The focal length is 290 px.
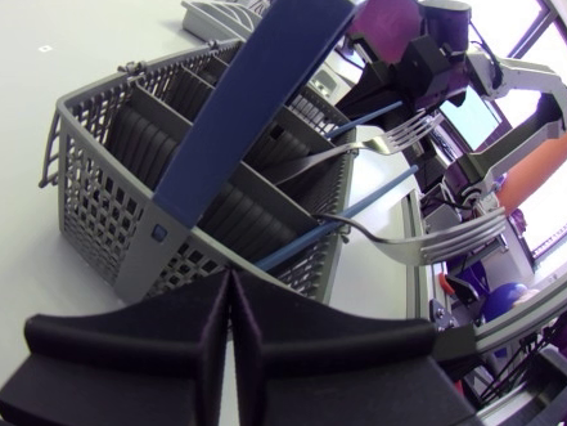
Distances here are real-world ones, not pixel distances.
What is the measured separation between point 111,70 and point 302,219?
0.320 m

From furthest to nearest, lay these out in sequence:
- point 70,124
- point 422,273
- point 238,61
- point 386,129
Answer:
point 422,273 > point 386,129 > point 70,124 > point 238,61

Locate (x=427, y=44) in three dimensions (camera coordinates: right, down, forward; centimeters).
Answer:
(14.6, -15.5, 22.2)

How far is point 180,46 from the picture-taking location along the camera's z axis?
425mm

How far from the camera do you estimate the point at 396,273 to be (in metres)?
0.414

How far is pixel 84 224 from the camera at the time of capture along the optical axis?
5.31 inches

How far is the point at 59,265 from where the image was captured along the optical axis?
155 millimetres

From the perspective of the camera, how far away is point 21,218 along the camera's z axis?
5.84 inches

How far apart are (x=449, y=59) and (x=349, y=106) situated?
137 millimetres

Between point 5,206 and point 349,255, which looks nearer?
point 5,206

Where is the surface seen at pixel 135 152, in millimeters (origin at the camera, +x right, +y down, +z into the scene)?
(-85, -35, 150)

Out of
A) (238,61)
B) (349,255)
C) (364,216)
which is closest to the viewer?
(238,61)

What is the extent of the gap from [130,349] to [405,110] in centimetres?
31.5

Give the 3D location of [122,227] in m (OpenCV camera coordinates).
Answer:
(-0.073, 0.007, 0.119)

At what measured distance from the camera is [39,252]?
14.8cm

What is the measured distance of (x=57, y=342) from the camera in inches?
1.28

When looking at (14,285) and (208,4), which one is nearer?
(14,285)

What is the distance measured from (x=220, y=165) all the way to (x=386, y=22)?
1.532m

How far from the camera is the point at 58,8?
0.969 ft

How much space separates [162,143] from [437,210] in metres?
0.473

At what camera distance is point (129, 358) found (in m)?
0.035

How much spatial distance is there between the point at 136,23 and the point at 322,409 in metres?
0.579

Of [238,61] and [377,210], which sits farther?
[377,210]
